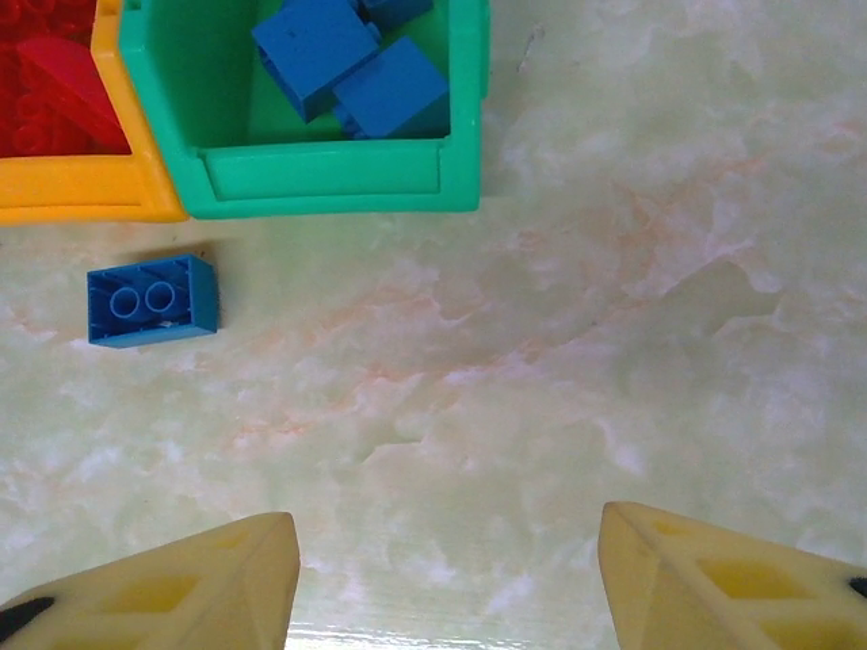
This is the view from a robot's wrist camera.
**A tray lid slides in from the camera's right side. Which is hidden last: the blue lego @ (157, 301) or the blue brick @ (396, 95)?**
the blue lego

**To slide the blue lego @ (157, 301) until it touches the blue brick @ (396, 95), which way, left or right, must the blue lego @ (157, 301) be pushed as seen in the image?**
right

**If the camera rolled a full turn around its lens axis, which side of the image would the orange bin @ (98, 186) be on, left or right?**
left

